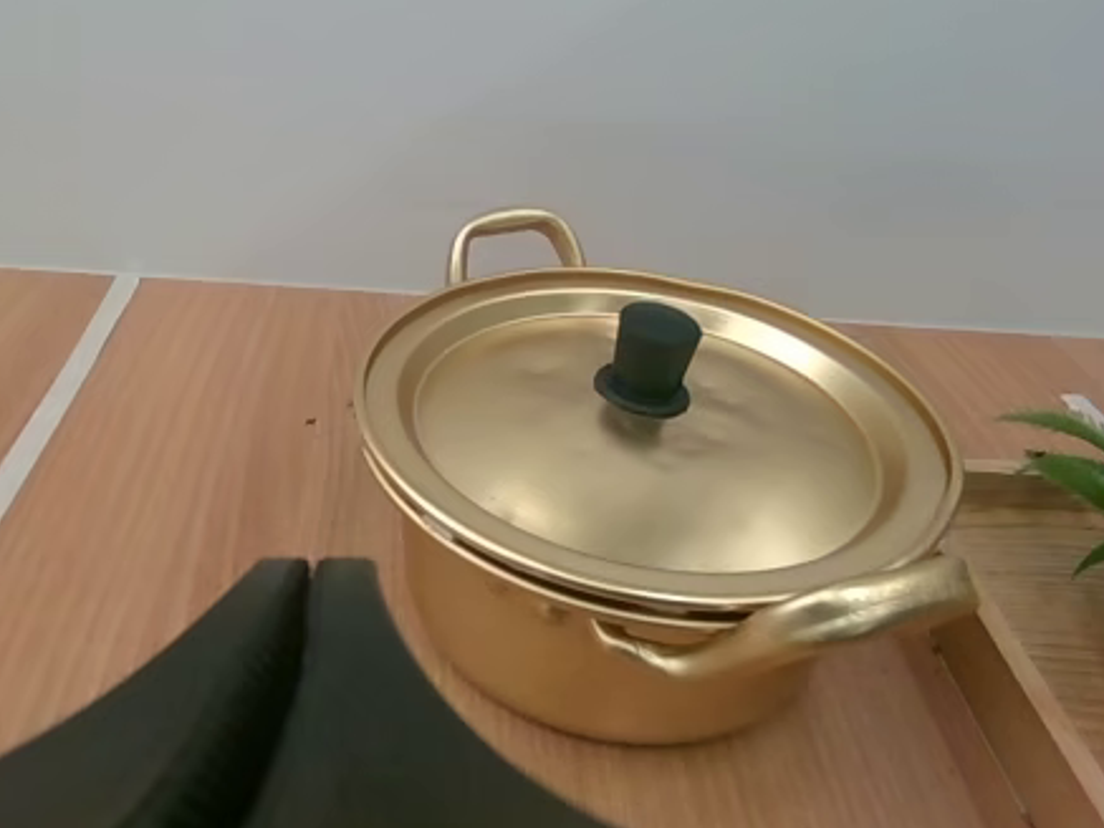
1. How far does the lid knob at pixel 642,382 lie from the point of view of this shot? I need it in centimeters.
About 27.5 cm from the camera.
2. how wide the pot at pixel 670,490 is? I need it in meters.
Around 0.159 m, I'd say.
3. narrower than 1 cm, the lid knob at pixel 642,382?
Nope.
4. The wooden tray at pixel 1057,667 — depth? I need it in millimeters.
293 mm, roughly.
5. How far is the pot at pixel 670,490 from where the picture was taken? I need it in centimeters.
Depth: 25.3 cm.
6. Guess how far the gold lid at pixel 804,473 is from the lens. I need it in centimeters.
Estimated at 26.3 cm.
